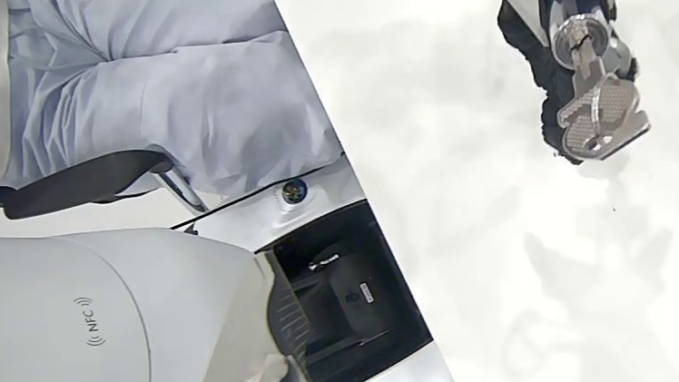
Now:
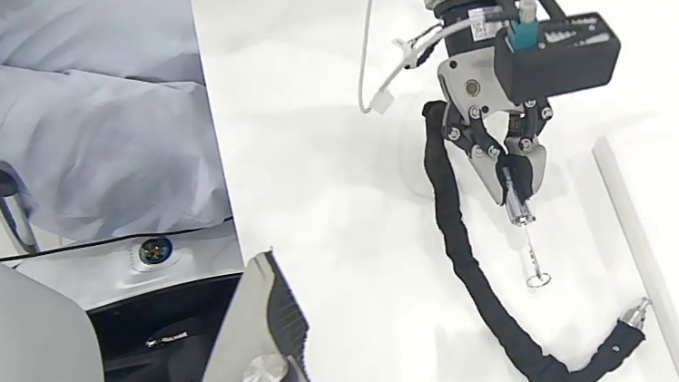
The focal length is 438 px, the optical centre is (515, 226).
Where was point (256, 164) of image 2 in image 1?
[353, 100]
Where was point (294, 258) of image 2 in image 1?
[407, 182]
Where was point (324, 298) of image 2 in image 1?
[440, 214]
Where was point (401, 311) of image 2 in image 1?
[511, 216]
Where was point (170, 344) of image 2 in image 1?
[327, 265]
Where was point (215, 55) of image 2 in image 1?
out of view
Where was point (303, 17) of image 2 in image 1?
out of view
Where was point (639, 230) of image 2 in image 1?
out of view
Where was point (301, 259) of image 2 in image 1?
[413, 181]
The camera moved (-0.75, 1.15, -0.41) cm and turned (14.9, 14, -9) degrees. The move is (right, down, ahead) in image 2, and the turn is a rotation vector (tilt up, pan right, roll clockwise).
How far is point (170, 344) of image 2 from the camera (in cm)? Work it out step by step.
Match in image 1: (327, 265)
Lens distortion: too large to triangulate
Depth ~ 70.6 cm
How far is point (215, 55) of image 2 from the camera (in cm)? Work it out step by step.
Match in image 1: out of view, so can't triangulate
Depth ~ 48.8 cm
